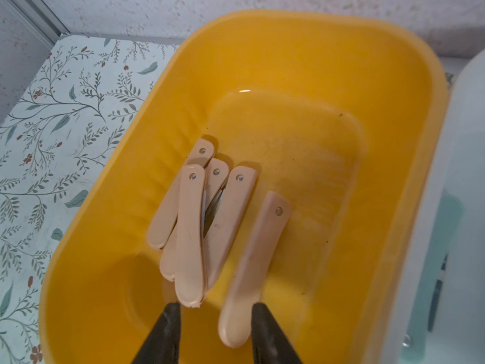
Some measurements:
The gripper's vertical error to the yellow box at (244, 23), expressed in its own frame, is 11.9cm up.
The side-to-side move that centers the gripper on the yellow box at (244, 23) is 2.0cm right.
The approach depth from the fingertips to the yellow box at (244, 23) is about 13.4cm.
